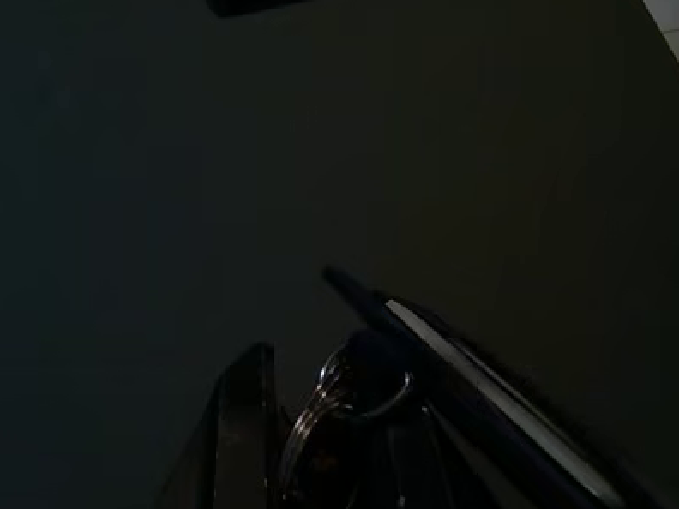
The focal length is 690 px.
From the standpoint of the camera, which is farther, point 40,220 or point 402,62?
point 402,62

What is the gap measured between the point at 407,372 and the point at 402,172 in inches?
7.86

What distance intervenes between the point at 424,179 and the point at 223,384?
0.691 ft

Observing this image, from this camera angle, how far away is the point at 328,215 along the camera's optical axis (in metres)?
0.262

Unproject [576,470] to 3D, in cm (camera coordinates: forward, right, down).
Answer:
(8.0, 2.7, 2.5)

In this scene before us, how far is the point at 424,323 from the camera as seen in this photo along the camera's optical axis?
0.103 metres

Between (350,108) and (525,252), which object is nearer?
(350,108)

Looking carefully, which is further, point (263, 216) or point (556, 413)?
point (263, 216)

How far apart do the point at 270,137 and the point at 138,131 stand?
1.93 inches

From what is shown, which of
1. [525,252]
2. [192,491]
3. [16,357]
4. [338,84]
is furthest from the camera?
[525,252]

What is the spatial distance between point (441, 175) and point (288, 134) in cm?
8.0

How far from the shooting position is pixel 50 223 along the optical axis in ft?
0.656

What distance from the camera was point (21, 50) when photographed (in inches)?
7.48

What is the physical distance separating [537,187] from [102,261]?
215 mm

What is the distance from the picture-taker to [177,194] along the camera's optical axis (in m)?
0.224

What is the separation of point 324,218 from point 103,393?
0.336 feet

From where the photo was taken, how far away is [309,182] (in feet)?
0.837

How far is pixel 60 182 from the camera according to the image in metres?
0.201

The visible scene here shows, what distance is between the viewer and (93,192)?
0.679ft

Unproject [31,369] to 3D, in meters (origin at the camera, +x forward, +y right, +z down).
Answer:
(0.201, -0.094, 0.035)

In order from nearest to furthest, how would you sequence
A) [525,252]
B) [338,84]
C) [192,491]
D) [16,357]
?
1. [192,491]
2. [16,357]
3. [338,84]
4. [525,252]

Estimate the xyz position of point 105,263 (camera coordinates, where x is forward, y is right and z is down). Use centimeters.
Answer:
(21.1, -7.3, 0.3)

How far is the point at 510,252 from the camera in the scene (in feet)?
1.092
